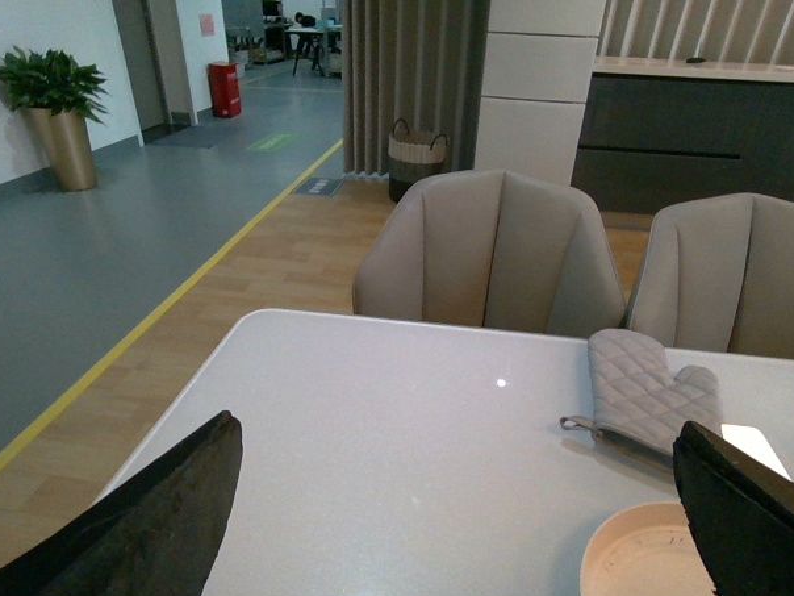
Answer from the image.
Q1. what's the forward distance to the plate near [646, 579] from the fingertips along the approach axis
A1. 0.192 m ahead.

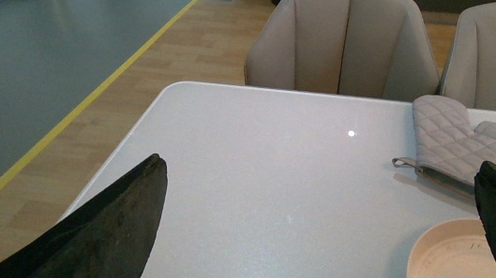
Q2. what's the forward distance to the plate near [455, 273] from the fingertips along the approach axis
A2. 0.193 m ahead.

